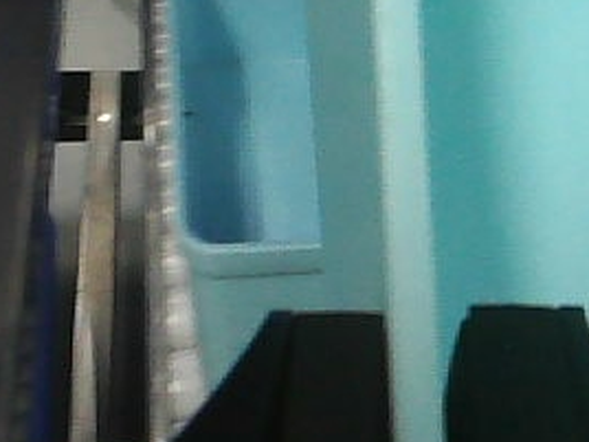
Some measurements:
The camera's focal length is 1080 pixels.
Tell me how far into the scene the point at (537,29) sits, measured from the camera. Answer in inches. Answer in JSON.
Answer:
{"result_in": 8.2}
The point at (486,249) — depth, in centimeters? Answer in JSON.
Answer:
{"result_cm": 19.4}
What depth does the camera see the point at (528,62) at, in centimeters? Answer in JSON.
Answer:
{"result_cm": 20.7}
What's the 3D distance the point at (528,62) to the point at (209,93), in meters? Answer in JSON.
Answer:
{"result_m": 0.436}
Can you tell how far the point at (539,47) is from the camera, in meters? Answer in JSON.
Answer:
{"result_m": 0.209}
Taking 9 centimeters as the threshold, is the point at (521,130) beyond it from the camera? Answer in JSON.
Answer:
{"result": true}
